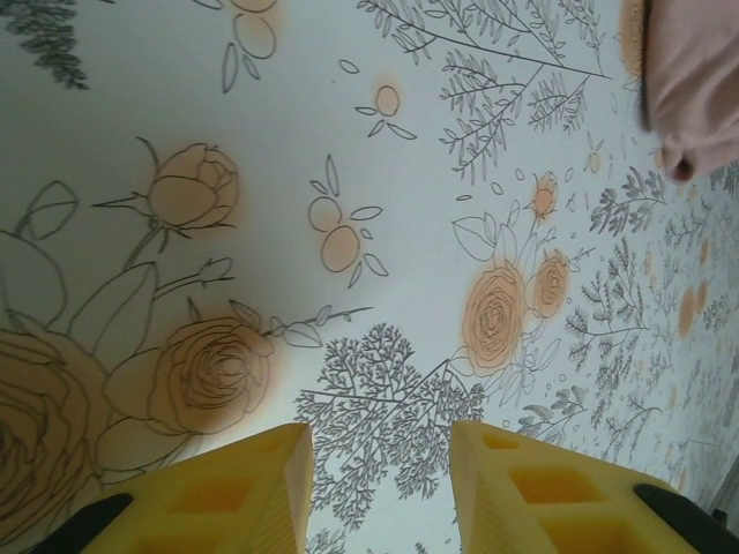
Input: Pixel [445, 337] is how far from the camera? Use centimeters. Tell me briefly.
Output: That's 15.0 centimeters.
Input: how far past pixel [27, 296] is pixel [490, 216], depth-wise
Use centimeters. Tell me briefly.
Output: Pixel [490, 216] is 8.4 centimeters farther back.
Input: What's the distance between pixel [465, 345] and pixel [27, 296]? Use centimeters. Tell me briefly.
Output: Estimated: 12.5 centimeters.
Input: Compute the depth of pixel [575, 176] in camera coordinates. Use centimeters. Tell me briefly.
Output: I'd say 19.7 centimeters.
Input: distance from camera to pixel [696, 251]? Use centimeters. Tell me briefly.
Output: About 34.1 centimeters from the camera.
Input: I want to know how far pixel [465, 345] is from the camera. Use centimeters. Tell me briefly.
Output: Depth: 15.8 centimeters.
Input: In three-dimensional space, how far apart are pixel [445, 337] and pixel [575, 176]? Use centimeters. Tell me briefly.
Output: Around 10.4 centimeters.
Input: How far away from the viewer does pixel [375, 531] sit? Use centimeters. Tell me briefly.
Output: Maybe 13.8 centimeters.
